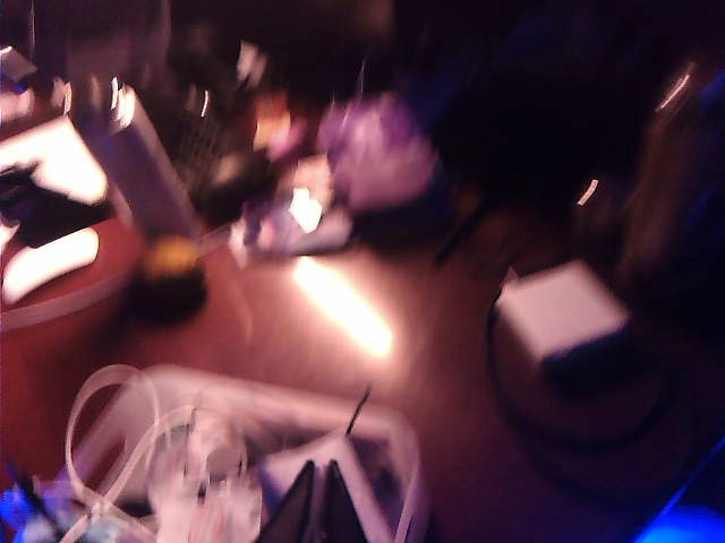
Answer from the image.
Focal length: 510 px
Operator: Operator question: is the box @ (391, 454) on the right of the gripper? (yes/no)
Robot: yes
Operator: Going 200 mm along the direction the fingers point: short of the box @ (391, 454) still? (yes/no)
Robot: no
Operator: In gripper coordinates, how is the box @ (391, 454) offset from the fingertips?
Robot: right 20 mm, down 193 mm and forward 159 mm
